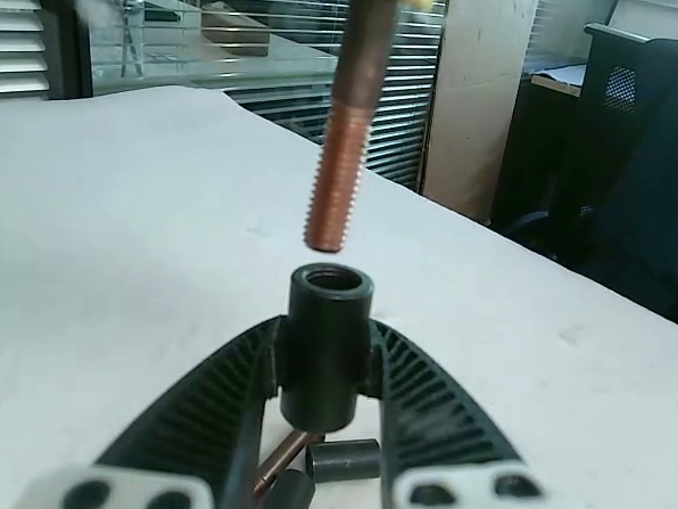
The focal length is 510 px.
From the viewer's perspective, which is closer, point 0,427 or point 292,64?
point 0,427

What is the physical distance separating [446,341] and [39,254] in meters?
0.289

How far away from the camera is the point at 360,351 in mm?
131

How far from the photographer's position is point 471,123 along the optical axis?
6.166 ft

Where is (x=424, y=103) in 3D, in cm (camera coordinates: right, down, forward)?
(27.5, -48.5, 163.7)

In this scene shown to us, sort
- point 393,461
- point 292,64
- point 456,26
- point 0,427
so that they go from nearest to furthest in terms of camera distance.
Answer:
point 393,461, point 0,427, point 292,64, point 456,26

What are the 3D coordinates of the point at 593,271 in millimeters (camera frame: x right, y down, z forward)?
(300, 20, 606)

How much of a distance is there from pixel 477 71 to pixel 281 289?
1.628 meters

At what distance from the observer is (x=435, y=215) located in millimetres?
514

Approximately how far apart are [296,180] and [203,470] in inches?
18.56

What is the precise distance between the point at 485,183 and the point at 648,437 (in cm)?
195.1

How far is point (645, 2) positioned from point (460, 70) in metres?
1.304

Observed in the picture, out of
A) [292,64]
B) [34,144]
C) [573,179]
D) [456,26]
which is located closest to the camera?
[34,144]

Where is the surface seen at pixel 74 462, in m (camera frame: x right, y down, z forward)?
(-0.119, 0.094, 0.234)

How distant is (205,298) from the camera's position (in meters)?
0.347

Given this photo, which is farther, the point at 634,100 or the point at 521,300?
the point at 634,100

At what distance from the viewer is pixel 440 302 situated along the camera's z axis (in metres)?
0.387

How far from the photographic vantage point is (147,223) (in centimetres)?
41.8

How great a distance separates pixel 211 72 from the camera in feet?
3.383

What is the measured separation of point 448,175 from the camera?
6.329ft

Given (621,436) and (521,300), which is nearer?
(621,436)

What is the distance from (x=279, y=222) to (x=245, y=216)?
0.030 meters

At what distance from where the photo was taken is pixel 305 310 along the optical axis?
0.126 metres
